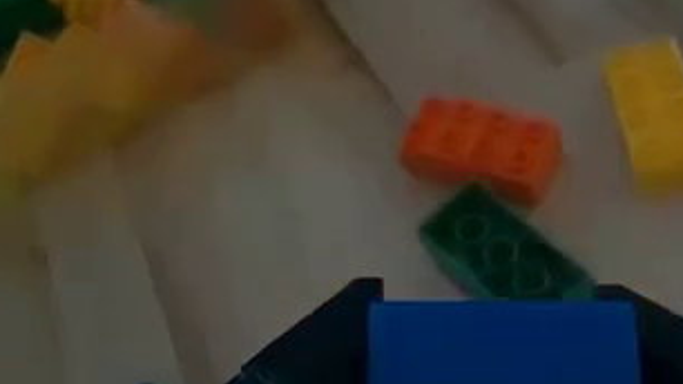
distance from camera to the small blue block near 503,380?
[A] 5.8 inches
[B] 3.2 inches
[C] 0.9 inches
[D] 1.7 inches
[B] 3.2 inches
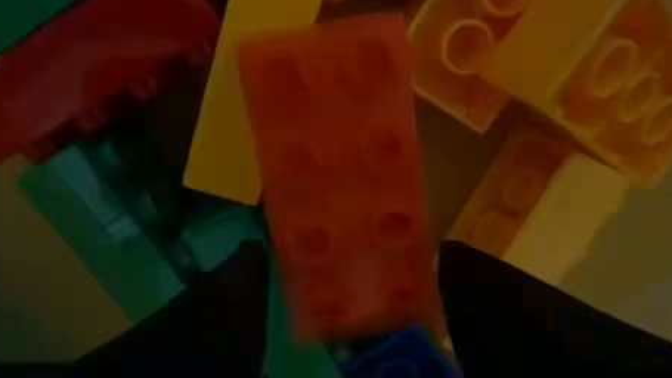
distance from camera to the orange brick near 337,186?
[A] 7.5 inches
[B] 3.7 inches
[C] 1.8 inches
[B] 3.7 inches
